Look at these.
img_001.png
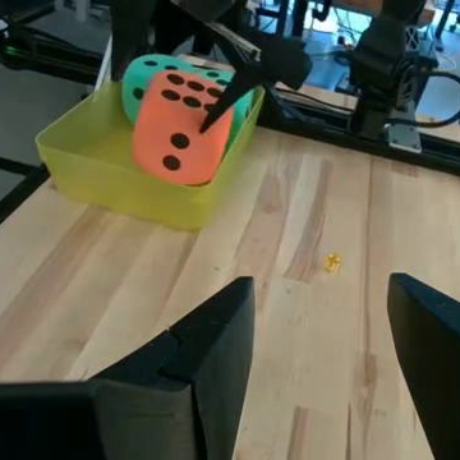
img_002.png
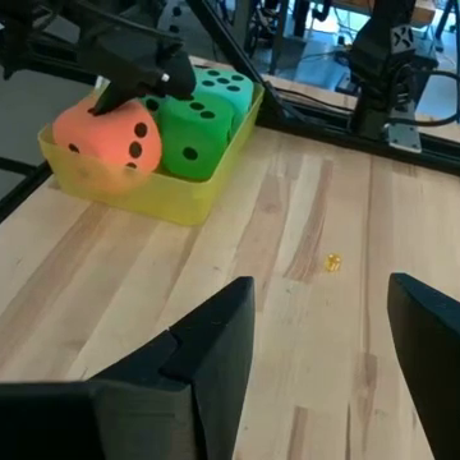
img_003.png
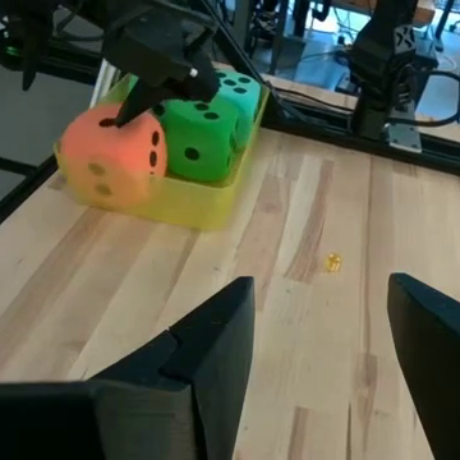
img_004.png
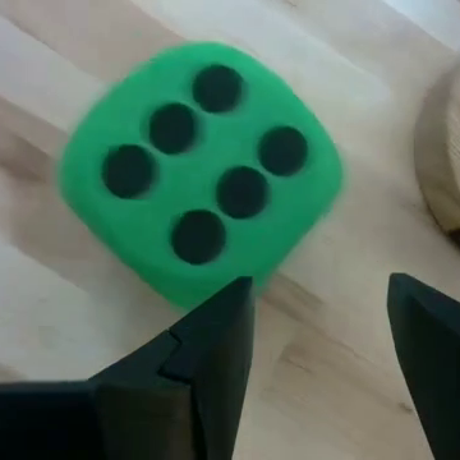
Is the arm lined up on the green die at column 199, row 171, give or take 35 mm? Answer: No
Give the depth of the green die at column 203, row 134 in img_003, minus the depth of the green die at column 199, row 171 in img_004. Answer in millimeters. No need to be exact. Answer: 325 mm
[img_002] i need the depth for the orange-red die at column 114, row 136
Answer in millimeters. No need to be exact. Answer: 406 mm
